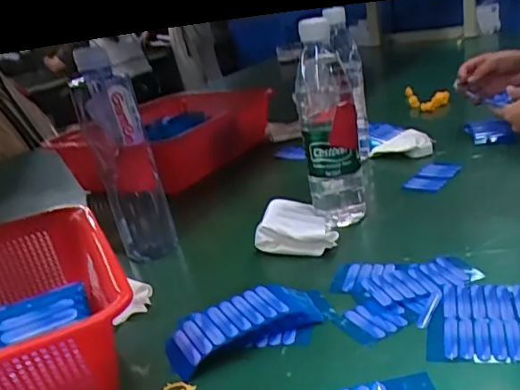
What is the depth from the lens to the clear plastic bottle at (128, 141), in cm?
60.6
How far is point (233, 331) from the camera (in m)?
0.449
